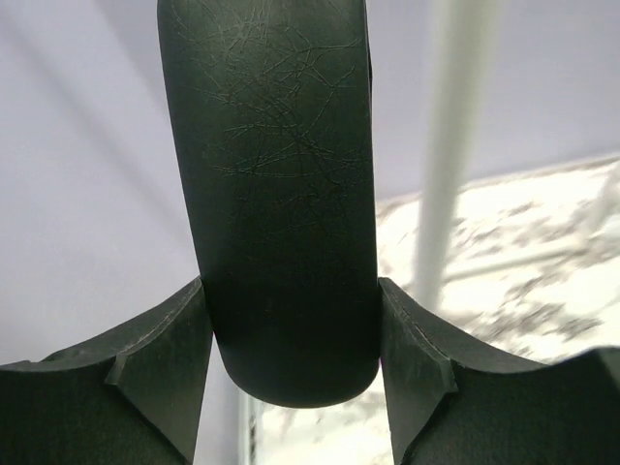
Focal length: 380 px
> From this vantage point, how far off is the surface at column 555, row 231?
About 70.1 centimetres.
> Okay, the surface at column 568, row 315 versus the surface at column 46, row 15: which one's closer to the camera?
The surface at column 46, row 15.
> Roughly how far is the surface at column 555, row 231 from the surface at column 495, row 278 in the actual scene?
About 15.9 centimetres.
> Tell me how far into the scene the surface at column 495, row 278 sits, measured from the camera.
About 66.6 centimetres.
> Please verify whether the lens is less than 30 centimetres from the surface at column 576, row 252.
No.
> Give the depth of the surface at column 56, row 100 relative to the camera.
About 36.7 centimetres.
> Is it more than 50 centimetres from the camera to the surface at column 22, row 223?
No.
